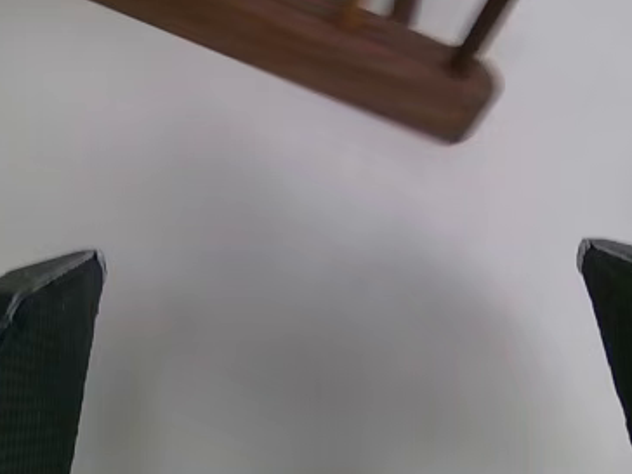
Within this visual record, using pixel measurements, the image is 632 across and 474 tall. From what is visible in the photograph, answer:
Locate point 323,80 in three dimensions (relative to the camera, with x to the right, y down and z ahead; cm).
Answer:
(0.2, -4.9, 21.6)

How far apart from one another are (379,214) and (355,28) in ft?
0.20

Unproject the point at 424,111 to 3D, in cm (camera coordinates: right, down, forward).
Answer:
(3.4, -3.9, 21.7)

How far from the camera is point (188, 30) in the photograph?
0.692 feet

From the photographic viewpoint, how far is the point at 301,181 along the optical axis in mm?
196

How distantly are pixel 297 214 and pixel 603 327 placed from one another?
101 millimetres

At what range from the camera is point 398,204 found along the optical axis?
0.20m

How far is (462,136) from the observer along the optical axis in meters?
0.22

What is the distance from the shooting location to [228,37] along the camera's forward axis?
0.21m

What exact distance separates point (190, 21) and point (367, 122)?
2.51 inches

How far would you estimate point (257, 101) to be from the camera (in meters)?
0.21

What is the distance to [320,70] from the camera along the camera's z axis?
21.3 centimetres

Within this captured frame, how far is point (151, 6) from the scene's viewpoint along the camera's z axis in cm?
20.7

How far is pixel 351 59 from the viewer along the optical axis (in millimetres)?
209

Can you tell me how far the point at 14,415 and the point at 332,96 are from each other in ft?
0.55

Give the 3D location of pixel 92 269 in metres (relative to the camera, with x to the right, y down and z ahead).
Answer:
(-0.032, 0.005, 0.098)

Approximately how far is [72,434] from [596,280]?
0.07 metres
